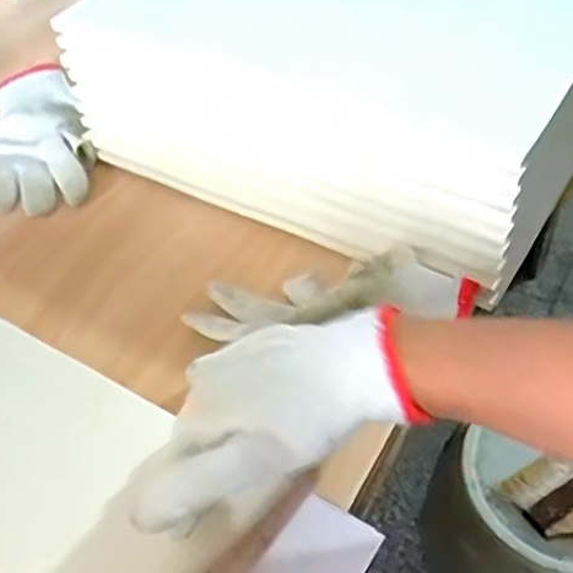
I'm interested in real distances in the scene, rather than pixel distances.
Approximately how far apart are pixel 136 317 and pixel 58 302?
0.062 metres

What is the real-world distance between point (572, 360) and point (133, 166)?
1.361 ft

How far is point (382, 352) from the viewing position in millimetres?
331

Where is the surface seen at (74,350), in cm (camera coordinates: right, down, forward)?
(-15.0, 4.5, 53.5)

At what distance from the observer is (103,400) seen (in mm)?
493

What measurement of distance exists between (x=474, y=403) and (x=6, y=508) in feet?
0.996

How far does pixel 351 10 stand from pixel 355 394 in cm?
48.6

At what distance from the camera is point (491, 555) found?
2.518 feet

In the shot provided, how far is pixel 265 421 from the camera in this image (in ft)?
1.098

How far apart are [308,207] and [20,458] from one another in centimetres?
25.8

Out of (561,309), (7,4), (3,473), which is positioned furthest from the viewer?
(561,309)

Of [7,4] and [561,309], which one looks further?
[561,309]

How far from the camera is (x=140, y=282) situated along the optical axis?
57.7 centimetres

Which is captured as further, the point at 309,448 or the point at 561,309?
the point at 561,309

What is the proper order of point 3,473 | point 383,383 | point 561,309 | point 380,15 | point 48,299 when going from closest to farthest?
1. point 383,383
2. point 3,473
3. point 48,299
4. point 380,15
5. point 561,309

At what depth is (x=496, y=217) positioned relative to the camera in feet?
1.495

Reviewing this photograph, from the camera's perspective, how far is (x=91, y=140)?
2.103 ft

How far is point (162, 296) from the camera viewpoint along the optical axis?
1.857ft

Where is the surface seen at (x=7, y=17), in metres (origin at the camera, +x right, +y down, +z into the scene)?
(-0.318, -0.307, 0.873)

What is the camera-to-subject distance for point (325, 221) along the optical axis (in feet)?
1.776

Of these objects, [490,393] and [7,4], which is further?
[7,4]

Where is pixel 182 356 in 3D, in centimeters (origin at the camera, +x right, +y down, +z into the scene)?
(-7.0, 4.7, 50.6)

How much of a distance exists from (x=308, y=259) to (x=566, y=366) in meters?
0.267
